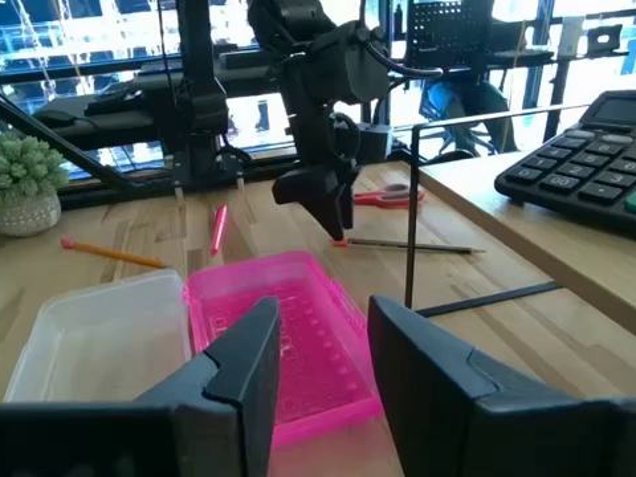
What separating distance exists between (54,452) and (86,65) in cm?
334.1

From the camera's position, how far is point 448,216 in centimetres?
60.4

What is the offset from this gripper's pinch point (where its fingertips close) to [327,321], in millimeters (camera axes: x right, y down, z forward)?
(6, 59, 297)

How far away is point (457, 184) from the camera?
30.9cm

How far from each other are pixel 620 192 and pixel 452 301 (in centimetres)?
21.4

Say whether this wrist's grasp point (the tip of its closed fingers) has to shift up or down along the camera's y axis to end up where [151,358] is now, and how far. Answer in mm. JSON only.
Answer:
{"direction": "down", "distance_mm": 87}

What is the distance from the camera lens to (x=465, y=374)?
0.218ft

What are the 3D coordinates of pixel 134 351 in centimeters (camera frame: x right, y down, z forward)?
(-16.7, 10.3, 37.6)

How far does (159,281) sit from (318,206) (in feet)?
0.642

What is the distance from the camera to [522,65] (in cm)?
297.7

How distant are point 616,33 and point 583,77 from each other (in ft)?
1.216

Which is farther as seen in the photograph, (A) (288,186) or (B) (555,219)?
(A) (288,186)

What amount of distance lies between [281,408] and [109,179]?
0.560m

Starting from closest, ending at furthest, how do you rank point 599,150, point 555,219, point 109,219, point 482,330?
point 555,219 < point 599,150 < point 482,330 < point 109,219

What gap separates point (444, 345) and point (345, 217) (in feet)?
1.514

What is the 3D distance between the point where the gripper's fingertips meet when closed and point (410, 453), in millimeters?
38

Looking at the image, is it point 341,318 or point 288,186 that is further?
point 288,186

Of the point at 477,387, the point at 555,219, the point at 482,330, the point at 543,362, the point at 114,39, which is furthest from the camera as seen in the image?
the point at 114,39

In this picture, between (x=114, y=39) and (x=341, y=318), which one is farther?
(x=114, y=39)

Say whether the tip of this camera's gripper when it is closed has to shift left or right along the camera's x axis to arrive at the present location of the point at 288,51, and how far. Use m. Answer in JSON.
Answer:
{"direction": "left", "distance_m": 0.036}

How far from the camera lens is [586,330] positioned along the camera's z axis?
1.269ft

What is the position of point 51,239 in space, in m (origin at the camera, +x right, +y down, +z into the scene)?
(-0.395, 0.001, 0.601)

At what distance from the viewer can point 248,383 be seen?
0.062 metres

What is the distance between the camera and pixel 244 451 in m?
0.061

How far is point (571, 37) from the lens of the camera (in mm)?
3027

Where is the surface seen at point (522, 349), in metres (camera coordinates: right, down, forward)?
(0.171, 0.093, 0.369)

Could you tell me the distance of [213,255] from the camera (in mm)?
537
